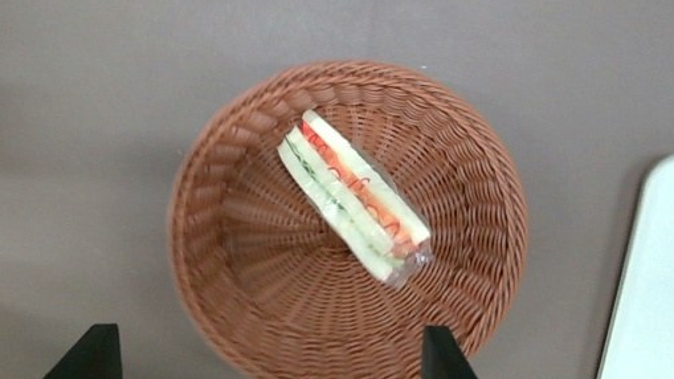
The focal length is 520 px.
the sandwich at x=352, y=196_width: 0.05 metres.
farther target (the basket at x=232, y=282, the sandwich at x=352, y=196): The basket.
